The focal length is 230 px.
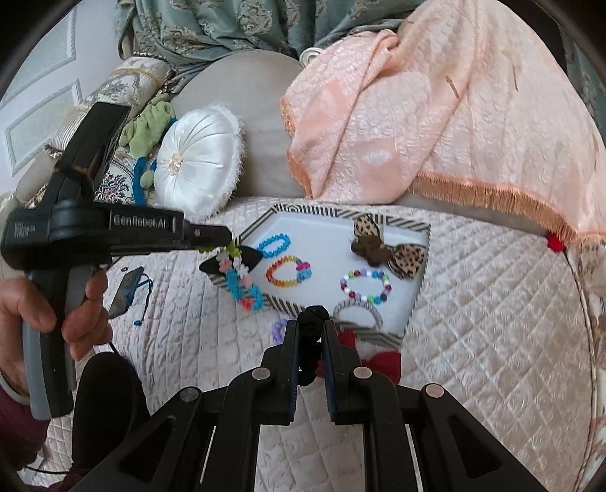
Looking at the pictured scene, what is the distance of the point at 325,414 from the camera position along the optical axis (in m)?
0.205

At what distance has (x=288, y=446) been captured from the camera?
0.603 feet

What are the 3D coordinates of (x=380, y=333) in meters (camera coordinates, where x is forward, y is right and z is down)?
(0.233, 0.080, 0.068)

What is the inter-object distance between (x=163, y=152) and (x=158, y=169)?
6.3 cm

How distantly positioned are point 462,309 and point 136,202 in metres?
0.923

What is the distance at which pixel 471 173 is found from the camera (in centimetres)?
33.5

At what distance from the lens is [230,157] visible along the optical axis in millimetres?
552

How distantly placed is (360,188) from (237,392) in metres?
0.501

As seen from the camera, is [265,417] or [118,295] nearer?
[265,417]

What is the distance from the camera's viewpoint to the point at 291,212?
498 mm

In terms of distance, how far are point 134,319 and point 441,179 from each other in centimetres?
66.9

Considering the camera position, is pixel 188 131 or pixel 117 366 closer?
pixel 117 366

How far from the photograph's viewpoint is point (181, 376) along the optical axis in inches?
10.45

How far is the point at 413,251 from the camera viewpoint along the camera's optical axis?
0.300 m

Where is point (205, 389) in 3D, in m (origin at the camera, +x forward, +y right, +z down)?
(0.247, -0.125, 0.152)

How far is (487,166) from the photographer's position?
30.9 centimetres

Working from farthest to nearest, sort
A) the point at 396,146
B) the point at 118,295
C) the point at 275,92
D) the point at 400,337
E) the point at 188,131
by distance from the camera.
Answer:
the point at 188,131, the point at 275,92, the point at 118,295, the point at 396,146, the point at 400,337
